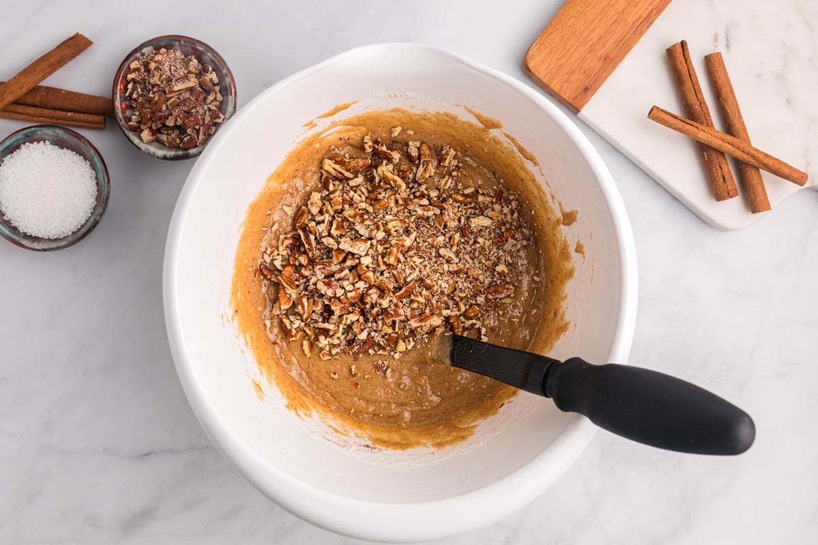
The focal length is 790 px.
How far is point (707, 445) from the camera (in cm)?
30.3
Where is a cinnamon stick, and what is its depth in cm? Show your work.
Location: (701, 117)
Endpoints: (675, 43), (727, 199)
Span in pixels = √((727 - 675)² + (199 - 43)²) = 164 px
Physical span ≈ 9.6 cm
Distance = focal length · physical span / span in pixels = 790 · 9.6 / 164 = 46.2 cm
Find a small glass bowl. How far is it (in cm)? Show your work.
Location: (185, 49)
Endpoints: (125, 135), (213, 49)
Span in pixels = √((213 - 125)² + (135 - 49)²) = 123 px
Physical span ≈ 6.7 cm
Distance = focal length · physical span / span in pixels = 790 · 6.7 / 123 = 43.0 cm
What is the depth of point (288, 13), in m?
0.450
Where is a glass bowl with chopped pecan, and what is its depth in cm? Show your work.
Location: (173, 95)
Endpoints: (138, 146), (208, 45)
Span in pixels = √((208 - 138)² + (146 - 45)²) = 123 px
Physical span ≈ 6.7 cm
Distance = focal length · physical span / span in pixels = 790 · 6.7 / 123 = 43.0 cm
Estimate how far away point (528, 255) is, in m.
0.437
